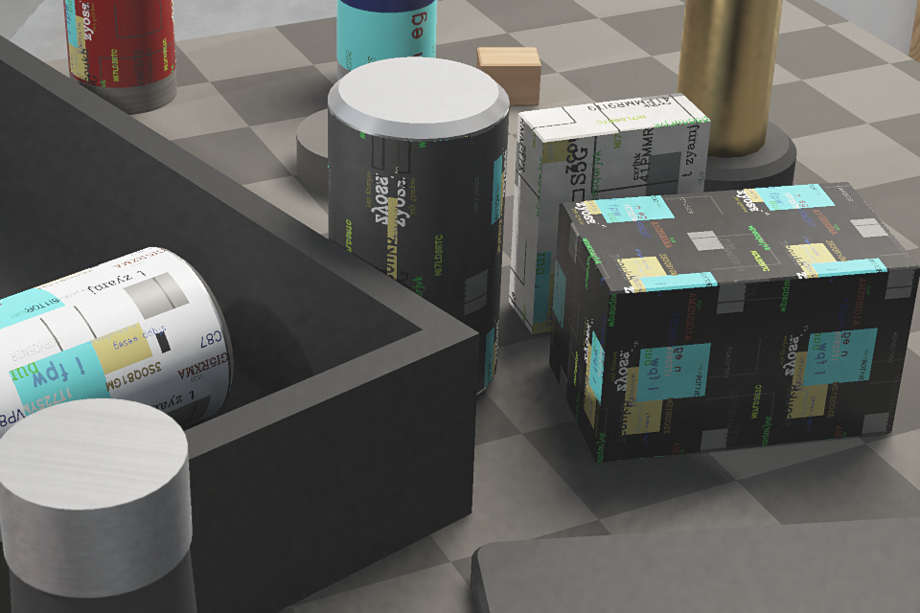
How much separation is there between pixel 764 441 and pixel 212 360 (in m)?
0.208

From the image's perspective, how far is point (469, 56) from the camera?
1.011 metres

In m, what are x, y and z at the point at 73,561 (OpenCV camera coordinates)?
(-0.059, 0.039, 0.286)

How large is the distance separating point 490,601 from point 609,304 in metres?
0.117

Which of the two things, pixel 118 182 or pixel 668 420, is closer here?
pixel 668 420

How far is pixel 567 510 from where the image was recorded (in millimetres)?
667

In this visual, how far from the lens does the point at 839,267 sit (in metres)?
0.674

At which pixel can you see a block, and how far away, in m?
[513,72], 0.948 m

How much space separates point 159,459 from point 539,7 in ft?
2.667

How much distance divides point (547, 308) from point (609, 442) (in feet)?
0.303

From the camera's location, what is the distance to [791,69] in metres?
1.010

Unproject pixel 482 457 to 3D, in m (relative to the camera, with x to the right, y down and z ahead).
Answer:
(0.008, 0.056, 0.693)

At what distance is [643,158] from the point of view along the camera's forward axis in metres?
0.742

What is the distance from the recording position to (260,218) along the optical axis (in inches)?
27.12

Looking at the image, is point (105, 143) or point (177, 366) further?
point (105, 143)

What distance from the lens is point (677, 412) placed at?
2.253 feet

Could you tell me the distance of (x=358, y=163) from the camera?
66.5cm

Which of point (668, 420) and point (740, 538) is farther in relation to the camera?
point (668, 420)
